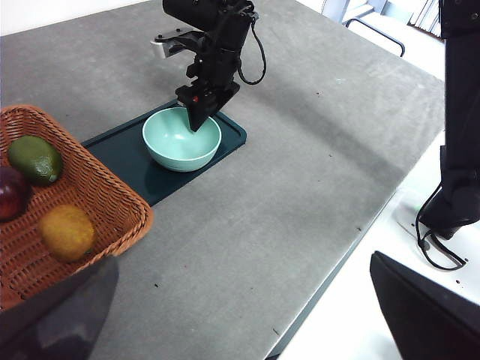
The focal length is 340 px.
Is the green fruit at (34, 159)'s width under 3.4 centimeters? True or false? False
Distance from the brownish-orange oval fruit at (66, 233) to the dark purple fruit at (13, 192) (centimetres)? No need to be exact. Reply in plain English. The distance is about 9 centimeters.
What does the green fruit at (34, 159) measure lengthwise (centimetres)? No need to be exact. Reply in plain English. About 8 centimeters.
